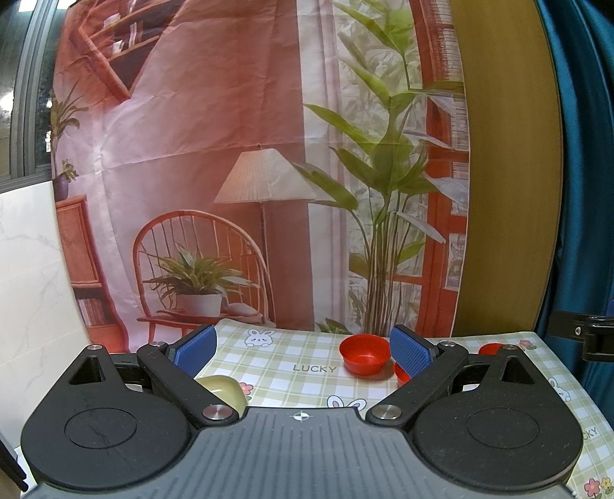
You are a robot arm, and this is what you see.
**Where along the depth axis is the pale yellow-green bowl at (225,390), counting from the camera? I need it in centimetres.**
48.8 cm

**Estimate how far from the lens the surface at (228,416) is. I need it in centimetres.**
5.7 cm

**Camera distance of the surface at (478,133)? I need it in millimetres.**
530 mm

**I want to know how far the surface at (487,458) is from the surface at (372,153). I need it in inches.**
24.1 in

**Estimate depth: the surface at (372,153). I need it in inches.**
22.7 in

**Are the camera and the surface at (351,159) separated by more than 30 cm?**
yes

